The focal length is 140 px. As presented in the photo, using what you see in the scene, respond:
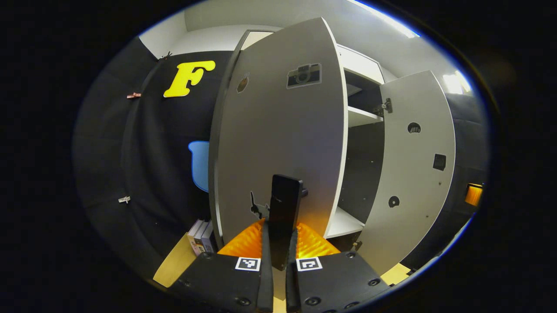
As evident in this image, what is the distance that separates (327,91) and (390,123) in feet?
1.190

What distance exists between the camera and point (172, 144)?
54.9 centimetres

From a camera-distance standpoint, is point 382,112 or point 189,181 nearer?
point 382,112

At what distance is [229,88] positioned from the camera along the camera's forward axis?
26.1 cm

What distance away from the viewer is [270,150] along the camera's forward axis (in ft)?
0.554

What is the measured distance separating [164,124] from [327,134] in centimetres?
77.8

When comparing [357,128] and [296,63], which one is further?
[357,128]

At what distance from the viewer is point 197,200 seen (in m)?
0.623

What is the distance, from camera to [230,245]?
0.260 feet

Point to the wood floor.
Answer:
[174, 265]

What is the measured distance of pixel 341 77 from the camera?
0.352ft

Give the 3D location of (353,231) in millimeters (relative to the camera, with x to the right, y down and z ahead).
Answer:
(259, 298, 396)

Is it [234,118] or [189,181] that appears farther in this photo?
[189,181]

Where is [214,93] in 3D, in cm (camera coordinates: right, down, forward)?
(-34.7, -38.9, 59.6)

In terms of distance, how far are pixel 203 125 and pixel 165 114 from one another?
25.2cm

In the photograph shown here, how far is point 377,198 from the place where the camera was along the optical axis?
369mm

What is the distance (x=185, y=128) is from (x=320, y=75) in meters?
0.689

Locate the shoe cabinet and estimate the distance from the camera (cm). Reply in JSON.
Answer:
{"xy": [363, 117], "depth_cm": 38.6}

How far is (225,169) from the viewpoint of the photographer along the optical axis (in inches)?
9.94
